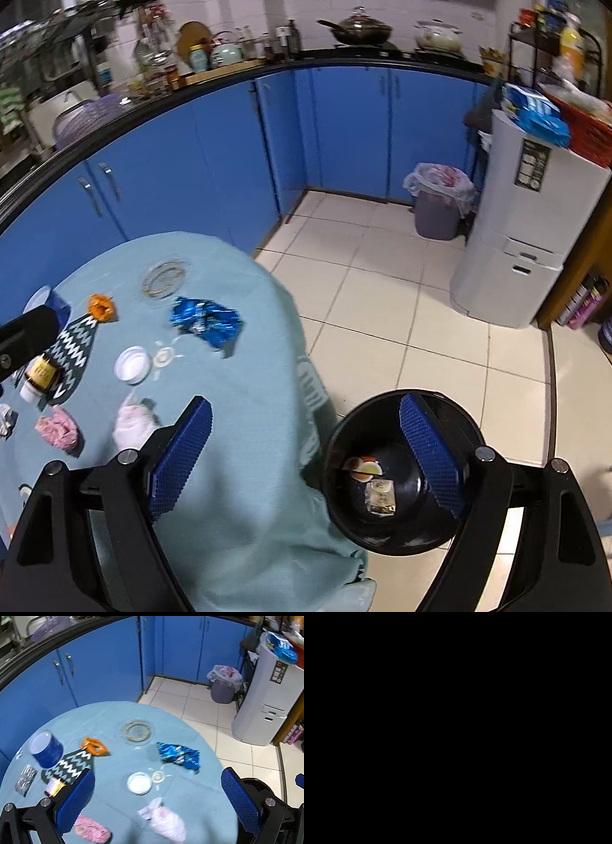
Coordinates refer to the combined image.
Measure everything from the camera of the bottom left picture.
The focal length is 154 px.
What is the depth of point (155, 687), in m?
1.520
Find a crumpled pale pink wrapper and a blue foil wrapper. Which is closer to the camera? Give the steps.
Crumpled pale pink wrapper: at (165, 820), depth ~ 19.1 cm
Blue foil wrapper: at (179, 755), depth ~ 27.9 cm
Compare the depths: 19.1 < 27.9
Closer to the camera: crumpled pale pink wrapper
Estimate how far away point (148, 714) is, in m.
0.385
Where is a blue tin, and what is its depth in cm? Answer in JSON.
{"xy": [46, 749], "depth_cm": 25.2}
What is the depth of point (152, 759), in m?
0.296
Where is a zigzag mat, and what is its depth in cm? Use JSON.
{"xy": [71, 765], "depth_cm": 28.4}
